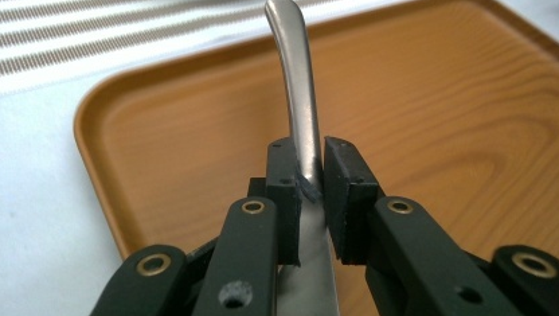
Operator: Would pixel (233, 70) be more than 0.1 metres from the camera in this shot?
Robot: yes
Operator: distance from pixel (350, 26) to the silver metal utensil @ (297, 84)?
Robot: 0.143 metres
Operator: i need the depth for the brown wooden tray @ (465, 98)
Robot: 0.212 metres
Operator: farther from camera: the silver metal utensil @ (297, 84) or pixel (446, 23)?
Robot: pixel (446, 23)
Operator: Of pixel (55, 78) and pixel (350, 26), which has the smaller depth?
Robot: pixel (55, 78)
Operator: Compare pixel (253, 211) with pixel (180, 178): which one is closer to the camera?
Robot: pixel (253, 211)
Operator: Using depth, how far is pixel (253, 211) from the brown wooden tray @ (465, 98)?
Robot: 0.209 metres
